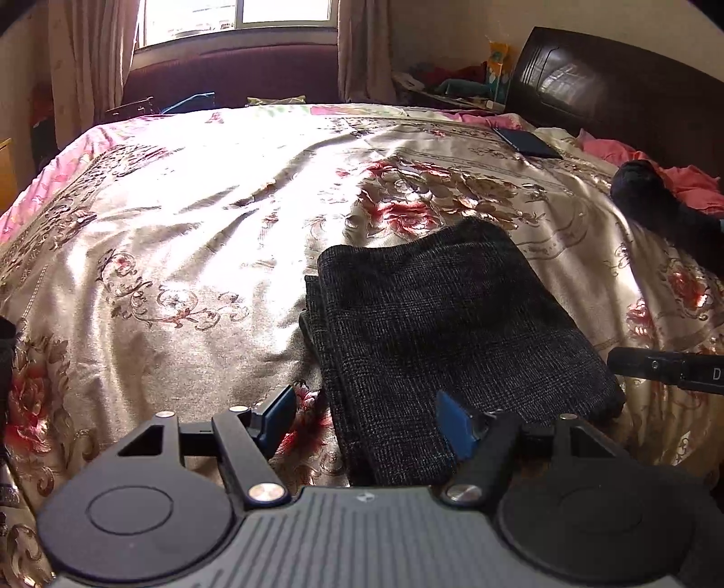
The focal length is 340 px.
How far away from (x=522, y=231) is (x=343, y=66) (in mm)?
1850

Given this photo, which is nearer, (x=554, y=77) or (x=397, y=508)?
(x=397, y=508)

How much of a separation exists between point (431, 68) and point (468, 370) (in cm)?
224.2

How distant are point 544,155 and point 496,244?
780mm

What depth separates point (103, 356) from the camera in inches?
8.34

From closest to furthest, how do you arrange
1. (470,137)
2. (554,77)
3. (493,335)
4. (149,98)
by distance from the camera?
(493,335)
(470,137)
(554,77)
(149,98)

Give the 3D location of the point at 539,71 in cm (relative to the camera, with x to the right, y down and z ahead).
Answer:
(81.7, -112.5, 109.7)

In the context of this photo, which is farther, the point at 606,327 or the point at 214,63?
the point at 214,63

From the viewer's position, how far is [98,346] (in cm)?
21.7

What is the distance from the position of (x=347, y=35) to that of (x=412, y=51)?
0.455 m

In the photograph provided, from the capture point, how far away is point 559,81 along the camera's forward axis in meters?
1.015

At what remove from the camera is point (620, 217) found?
1.626 feet

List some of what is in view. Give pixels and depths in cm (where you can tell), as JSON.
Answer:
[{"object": "floral bedspread", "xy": [181, 226], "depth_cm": 34.9}, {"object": "headboard", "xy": [611, 82]}, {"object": "dark checked pants", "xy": [453, 326], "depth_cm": 22.8}]

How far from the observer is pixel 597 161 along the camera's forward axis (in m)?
0.731

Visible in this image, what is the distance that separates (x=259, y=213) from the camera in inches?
15.31

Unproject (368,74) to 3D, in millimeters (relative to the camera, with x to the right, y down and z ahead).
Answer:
(28, -1464, 1683)

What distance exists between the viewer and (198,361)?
0.226 meters

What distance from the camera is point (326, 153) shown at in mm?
561
